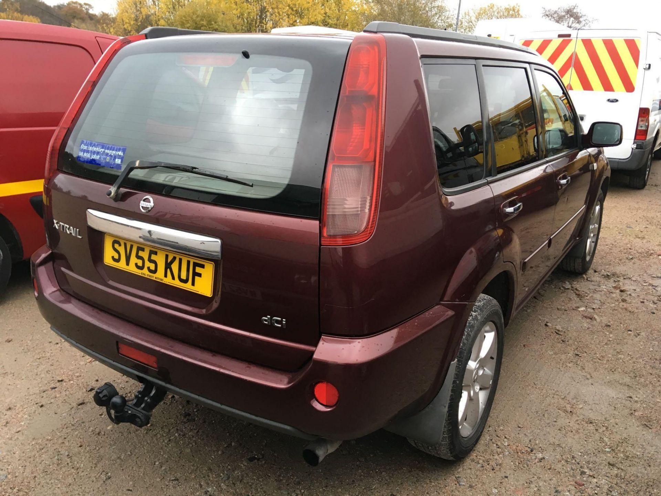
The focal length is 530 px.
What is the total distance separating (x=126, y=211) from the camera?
191cm

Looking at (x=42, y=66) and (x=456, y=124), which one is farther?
(x=42, y=66)

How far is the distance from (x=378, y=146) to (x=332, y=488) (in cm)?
144

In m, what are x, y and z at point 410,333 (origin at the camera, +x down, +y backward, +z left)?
(0.28, -1.76, -0.27)

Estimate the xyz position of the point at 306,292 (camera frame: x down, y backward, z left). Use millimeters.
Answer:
(138, -1621, 75)

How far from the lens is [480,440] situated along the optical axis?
253 centimetres

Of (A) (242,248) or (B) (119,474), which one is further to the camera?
(B) (119,474)

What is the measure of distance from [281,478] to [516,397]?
1.38m

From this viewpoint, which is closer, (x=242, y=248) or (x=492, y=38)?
(x=242, y=248)

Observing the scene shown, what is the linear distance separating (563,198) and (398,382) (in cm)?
204

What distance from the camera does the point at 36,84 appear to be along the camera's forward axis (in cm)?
382

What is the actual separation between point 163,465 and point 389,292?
1.37m

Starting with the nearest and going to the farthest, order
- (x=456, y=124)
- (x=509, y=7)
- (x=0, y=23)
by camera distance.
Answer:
(x=456, y=124) → (x=0, y=23) → (x=509, y=7)

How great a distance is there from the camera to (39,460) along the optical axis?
2.29m

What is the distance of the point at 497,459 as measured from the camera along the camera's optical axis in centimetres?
239

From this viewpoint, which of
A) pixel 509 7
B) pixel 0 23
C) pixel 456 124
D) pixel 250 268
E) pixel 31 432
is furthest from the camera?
pixel 509 7

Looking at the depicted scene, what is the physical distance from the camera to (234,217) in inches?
67.1

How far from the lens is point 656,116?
8.38 meters

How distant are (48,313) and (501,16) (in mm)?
45350

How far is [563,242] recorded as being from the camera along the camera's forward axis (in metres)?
3.61

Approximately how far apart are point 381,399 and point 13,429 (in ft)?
6.12

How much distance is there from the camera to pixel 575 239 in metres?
4.07

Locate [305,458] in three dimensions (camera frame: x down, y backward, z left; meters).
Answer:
(0.72, -1.79, 0.08)
